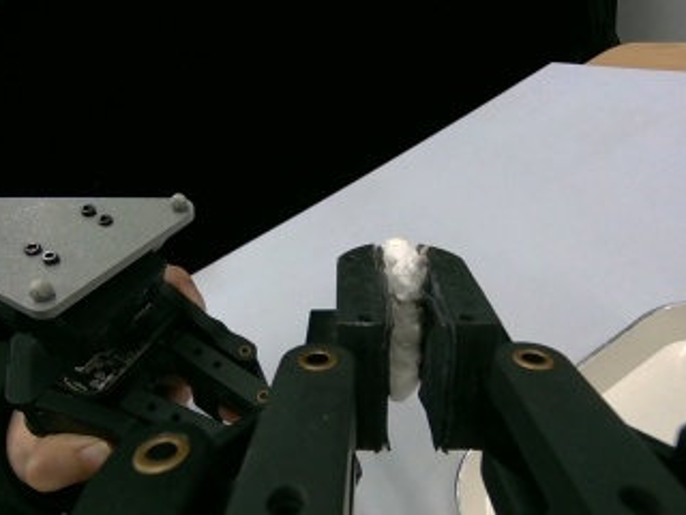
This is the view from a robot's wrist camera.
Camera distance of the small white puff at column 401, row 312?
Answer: Close to 9.3 centimetres.
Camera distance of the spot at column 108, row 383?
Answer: Close to 17.2 centimetres.
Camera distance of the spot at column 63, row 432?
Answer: Close to 17.5 centimetres.
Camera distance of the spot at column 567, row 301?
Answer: Close to 26.1 centimetres.
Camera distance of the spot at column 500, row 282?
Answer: Close to 29.5 centimetres.
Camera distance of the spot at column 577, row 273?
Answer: Close to 27.3 centimetres.
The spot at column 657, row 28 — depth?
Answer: It's roughly 87.3 centimetres from the lens.
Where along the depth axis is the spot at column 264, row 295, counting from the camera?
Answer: That's 40.5 centimetres.
